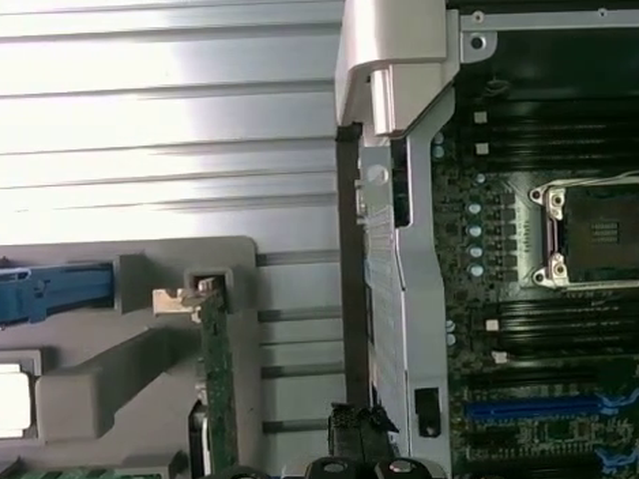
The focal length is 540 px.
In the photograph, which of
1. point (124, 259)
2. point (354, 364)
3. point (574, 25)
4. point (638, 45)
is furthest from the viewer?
point (354, 364)

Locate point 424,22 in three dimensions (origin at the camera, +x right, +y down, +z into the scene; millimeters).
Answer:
(41, -84, 210)

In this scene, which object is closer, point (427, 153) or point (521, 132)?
point (427, 153)

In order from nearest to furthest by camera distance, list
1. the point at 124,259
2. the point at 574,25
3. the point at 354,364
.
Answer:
the point at 574,25 < the point at 124,259 < the point at 354,364

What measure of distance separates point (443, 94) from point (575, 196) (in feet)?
0.599

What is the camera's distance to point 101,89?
379 mm

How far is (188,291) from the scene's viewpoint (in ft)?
0.829

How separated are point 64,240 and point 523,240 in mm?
316

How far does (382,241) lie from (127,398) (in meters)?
0.157

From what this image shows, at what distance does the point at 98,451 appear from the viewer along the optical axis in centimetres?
36.8

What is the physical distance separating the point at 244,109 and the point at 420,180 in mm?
191

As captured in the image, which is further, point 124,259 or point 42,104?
point 42,104

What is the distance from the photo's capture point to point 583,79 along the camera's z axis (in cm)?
32.3

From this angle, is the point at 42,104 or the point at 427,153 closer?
the point at 427,153

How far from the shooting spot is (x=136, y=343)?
315 mm

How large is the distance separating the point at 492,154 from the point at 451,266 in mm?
79

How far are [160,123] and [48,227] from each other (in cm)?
10.7

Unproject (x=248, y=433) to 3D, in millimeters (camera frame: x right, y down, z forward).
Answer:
(-49, 136, 370)

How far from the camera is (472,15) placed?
0.212 meters

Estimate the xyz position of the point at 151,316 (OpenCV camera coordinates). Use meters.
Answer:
(-0.116, 0.054, 0.371)

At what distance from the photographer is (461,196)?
1.177ft

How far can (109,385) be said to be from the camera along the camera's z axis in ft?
0.806

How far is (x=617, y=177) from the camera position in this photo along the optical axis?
0.357 meters
